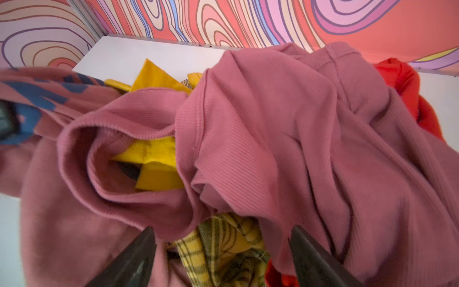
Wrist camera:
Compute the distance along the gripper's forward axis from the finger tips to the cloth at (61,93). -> approximately 0.066 metres
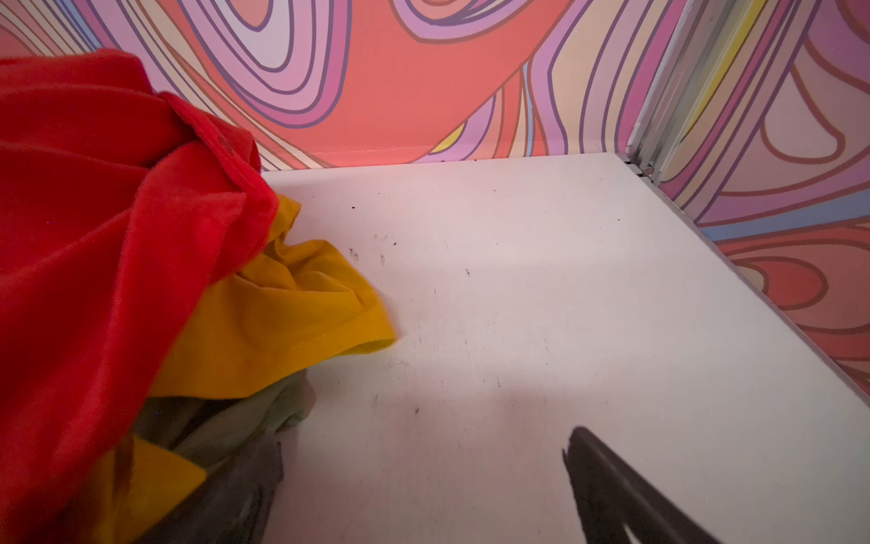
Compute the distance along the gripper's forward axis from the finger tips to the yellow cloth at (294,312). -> approximately 0.082 metres
